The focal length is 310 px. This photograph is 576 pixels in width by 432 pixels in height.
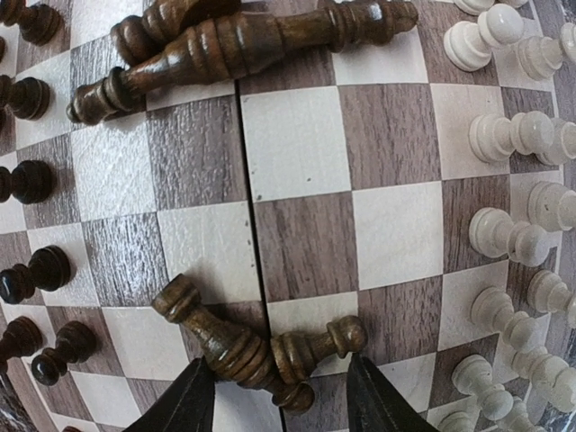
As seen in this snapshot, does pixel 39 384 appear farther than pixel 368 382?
Yes

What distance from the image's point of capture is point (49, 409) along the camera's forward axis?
10.4cm

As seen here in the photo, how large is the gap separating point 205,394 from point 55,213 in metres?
0.080

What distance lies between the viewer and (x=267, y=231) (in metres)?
0.088

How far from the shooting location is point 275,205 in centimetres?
8.7

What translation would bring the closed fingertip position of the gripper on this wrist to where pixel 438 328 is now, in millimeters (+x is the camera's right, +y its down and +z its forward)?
(55, -13, 0)

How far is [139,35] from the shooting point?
0.066 metres

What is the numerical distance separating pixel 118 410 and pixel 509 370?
17.1 cm

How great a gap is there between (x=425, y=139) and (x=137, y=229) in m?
0.092

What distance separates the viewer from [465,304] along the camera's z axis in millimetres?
92

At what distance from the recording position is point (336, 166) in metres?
0.086

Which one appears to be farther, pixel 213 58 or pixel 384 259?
pixel 384 259

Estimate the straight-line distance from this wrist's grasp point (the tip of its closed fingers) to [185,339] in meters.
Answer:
0.034

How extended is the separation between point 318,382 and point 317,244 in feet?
0.164

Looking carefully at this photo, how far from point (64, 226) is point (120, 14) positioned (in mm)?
75

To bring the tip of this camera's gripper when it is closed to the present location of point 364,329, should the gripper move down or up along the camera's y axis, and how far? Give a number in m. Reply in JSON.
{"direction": "up", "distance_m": 0.017}

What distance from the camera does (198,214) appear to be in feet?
0.288

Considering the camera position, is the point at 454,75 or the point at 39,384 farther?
the point at 39,384

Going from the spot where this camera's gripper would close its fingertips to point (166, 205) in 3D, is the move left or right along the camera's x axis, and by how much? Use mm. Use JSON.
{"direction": "left", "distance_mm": 34}

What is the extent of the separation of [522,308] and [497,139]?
0.232 ft

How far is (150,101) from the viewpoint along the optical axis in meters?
0.083

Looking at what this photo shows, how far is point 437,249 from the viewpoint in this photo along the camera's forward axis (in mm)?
89

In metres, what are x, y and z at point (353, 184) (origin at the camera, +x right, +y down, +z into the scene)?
(0.021, -0.009, 0.086)

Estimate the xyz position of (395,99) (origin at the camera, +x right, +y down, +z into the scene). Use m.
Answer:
(0.034, -0.035, 0.083)

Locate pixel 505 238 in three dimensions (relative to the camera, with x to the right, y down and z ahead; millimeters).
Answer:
(66, 7, 74)
